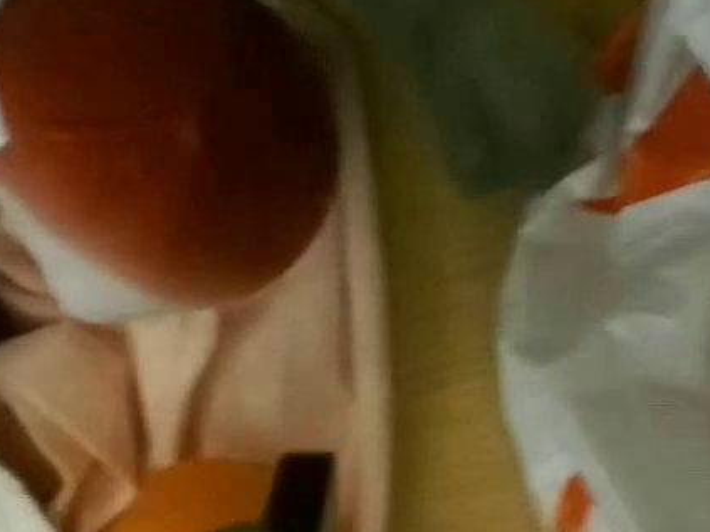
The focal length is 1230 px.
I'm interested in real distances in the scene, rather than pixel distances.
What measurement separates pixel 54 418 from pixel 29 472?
2.1cm

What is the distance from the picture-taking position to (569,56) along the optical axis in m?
0.259

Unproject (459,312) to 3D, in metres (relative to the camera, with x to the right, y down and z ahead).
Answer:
(0.028, 0.013, 0.325)

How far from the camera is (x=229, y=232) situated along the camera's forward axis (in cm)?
24.5

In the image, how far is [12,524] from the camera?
32.9 centimetres

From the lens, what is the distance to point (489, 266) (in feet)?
1.044

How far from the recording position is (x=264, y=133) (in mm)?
246

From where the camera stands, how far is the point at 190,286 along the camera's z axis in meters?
0.250

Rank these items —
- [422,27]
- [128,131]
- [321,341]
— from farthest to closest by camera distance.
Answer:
[321,341] > [422,27] > [128,131]

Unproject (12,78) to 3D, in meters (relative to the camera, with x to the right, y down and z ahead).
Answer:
(-0.064, -0.035, 0.238)

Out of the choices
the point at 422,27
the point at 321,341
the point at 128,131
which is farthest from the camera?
the point at 321,341

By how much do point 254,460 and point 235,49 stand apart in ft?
0.417

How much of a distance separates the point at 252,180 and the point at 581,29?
100 millimetres

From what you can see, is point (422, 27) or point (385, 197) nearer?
point (422, 27)

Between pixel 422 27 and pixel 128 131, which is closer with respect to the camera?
pixel 128 131

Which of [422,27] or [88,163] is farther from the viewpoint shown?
[422,27]

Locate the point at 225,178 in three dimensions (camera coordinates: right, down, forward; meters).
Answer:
(-0.024, -0.017, 0.239)

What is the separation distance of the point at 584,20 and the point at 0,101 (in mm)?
137

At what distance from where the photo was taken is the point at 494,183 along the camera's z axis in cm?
28.3

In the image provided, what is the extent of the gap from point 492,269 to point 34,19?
0.133 m

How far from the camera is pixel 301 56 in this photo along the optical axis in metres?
0.269

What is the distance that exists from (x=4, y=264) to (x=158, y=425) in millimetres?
59

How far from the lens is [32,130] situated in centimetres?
23.7
